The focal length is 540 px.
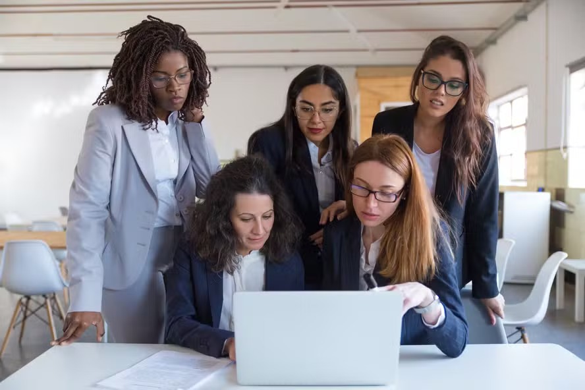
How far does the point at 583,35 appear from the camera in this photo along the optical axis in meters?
5.39

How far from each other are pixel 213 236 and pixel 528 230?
5.13 metres

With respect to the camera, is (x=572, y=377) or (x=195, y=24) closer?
(x=572, y=377)

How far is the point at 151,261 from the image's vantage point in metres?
1.72

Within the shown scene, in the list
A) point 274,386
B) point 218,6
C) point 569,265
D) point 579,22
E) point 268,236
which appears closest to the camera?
point 274,386

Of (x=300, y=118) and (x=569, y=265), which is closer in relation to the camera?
(x=300, y=118)

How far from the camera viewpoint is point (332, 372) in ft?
3.70

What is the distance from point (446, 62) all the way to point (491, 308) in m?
0.83

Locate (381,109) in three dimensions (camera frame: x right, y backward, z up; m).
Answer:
(1.43, -8.67, 1.37)

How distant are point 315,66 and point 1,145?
10.7 meters

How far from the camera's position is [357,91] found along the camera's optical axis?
9469 millimetres

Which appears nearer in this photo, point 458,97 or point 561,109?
point 458,97

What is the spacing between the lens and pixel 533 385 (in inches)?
46.3

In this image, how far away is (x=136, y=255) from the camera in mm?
1653

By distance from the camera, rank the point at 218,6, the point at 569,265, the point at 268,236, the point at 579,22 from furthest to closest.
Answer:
1. the point at 218,6
2. the point at 579,22
3. the point at 569,265
4. the point at 268,236

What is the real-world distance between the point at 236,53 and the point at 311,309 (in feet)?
30.0

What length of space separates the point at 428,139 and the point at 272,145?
57cm

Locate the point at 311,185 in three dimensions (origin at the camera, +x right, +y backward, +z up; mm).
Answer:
(69, -1970, 35)

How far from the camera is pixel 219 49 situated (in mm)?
9469

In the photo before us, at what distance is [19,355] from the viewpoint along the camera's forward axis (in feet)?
11.7

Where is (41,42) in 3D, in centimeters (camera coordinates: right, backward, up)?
(-424, -912, 258)

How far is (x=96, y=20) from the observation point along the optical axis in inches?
319

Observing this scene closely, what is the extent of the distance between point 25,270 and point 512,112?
264 inches
